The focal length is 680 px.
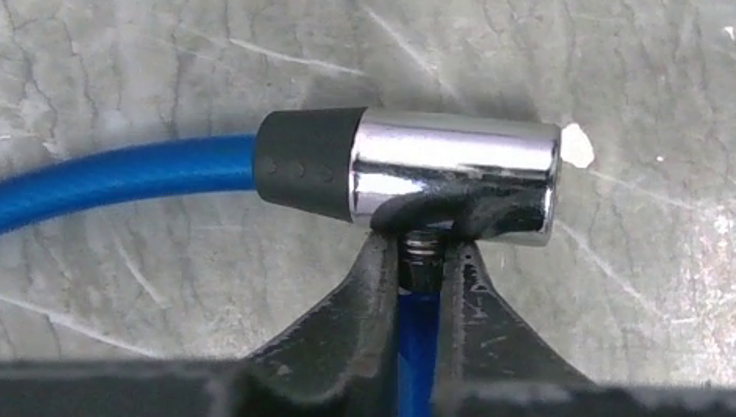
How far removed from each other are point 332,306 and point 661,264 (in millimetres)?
83

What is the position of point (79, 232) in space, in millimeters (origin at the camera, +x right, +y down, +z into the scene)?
(-67, 5, 168)

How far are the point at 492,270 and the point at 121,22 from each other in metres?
0.102

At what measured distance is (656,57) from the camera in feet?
0.458

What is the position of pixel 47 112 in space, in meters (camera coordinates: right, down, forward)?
(-0.073, -0.023, 0.166)

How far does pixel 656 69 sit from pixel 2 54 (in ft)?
0.492

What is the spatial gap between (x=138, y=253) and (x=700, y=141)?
131mm

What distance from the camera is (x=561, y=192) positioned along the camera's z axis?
0.482ft

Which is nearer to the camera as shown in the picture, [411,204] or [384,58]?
[411,204]

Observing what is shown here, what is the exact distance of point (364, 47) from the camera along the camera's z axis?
0.495 feet

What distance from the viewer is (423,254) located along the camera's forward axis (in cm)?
12.4

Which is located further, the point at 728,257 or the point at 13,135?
the point at 13,135

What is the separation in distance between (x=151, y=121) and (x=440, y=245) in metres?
0.077

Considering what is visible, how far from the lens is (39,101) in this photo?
0.166 metres

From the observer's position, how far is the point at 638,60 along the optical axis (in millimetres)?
140

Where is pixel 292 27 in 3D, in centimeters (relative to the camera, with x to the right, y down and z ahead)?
(-1.7, -4.1, 15.3)

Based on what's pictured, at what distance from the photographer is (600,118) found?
0.471 ft

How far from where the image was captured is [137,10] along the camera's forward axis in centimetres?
15.9

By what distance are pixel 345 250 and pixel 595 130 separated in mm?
63

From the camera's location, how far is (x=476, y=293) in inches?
4.04

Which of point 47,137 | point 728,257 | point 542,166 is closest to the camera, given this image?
point 542,166

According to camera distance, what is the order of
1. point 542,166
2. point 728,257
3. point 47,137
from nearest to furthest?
point 542,166 < point 728,257 < point 47,137
